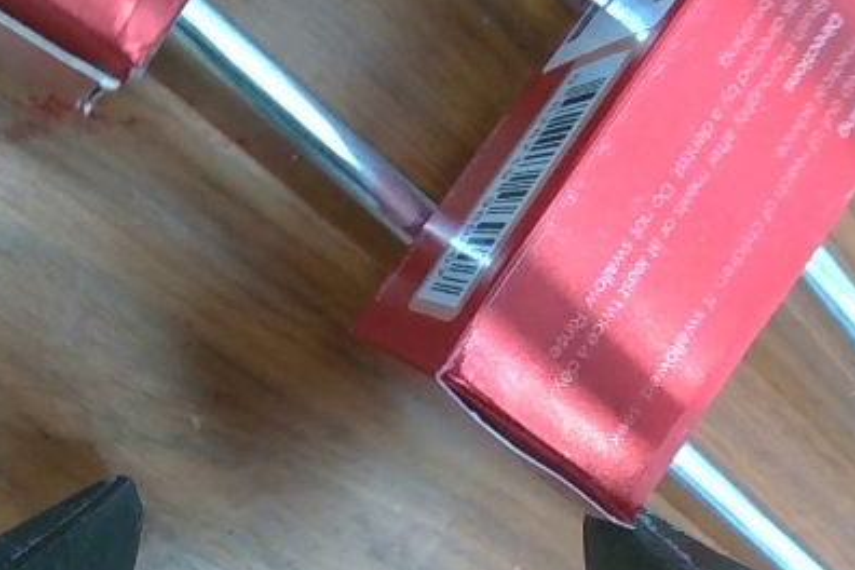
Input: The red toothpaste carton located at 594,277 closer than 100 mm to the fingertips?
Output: yes
